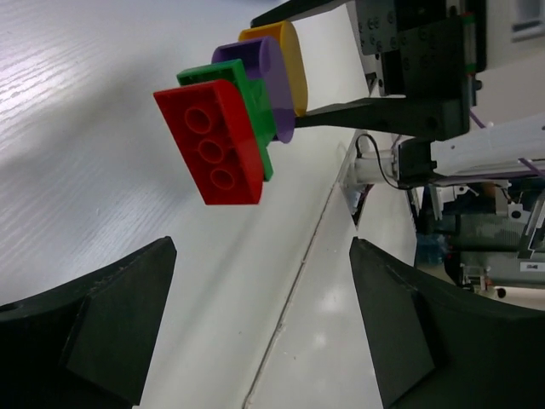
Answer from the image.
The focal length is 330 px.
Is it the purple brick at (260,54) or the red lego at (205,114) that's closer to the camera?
The red lego
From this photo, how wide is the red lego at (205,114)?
36 mm
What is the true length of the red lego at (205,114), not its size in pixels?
62 mm
